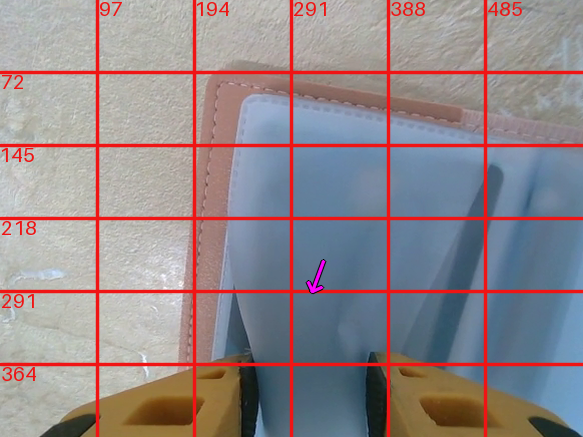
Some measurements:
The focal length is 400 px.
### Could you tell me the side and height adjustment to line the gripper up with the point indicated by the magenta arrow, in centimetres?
0.0 cm to the left, 1.6 cm up

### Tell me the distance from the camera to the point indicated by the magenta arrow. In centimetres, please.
9.5 cm

